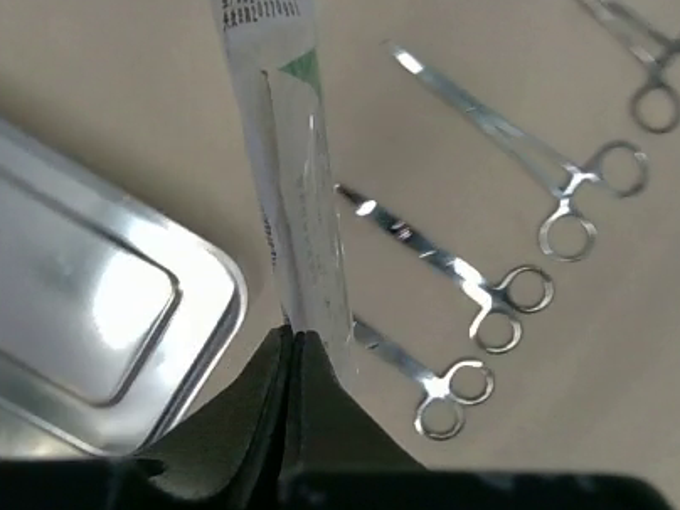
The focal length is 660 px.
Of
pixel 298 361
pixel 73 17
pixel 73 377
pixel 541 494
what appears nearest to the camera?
pixel 541 494

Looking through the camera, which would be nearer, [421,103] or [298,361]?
[298,361]

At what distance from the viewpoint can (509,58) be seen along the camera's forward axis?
344 millimetres

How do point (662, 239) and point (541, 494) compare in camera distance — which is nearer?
point (541, 494)

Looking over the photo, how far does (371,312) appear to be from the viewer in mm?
363

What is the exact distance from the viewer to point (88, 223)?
34.4 centimetres

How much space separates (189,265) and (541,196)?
192 mm

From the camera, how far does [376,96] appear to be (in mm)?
343

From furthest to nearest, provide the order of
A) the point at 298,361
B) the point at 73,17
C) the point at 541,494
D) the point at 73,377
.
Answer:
the point at 73,377 → the point at 73,17 → the point at 298,361 → the point at 541,494

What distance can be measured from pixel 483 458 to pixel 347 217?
0.527 feet

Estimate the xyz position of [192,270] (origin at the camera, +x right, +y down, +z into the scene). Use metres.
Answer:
(-0.079, 0.008, 0.354)

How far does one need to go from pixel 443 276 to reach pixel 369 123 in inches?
3.59

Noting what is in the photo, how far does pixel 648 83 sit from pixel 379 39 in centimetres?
14.3

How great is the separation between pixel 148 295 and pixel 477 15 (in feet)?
0.738

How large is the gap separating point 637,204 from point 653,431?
13.3 centimetres

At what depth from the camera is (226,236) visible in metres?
0.351

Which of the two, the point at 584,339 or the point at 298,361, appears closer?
the point at 298,361

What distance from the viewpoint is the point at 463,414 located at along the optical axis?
0.375 m

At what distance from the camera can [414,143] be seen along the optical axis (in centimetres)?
34.9

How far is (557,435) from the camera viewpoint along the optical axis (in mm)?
381

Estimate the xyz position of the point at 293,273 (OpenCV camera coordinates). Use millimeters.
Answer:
(-9, 4, 132)

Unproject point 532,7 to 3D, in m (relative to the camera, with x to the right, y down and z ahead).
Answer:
(0.098, -0.125, 0.340)

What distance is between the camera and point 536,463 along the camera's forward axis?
0.383m
